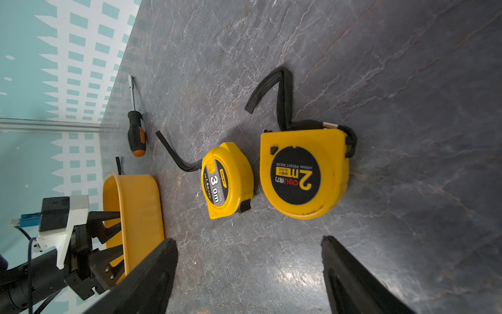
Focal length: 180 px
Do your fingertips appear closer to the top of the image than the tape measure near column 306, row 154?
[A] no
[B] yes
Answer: A
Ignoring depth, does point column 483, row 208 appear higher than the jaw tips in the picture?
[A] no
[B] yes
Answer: B
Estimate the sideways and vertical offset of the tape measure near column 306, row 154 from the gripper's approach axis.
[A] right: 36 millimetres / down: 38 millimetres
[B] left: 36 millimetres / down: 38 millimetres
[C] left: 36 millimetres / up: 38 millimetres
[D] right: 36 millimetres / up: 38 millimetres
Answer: D
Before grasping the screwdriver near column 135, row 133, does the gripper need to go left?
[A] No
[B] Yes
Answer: B
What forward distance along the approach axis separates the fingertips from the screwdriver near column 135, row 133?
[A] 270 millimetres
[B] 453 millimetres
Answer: A
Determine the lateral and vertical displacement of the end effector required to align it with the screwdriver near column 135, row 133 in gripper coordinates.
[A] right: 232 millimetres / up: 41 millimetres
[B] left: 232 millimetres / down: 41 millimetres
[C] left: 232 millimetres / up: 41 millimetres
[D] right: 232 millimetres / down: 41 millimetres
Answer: B
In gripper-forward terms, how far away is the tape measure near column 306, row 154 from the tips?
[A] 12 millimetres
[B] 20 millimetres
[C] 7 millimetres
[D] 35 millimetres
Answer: D
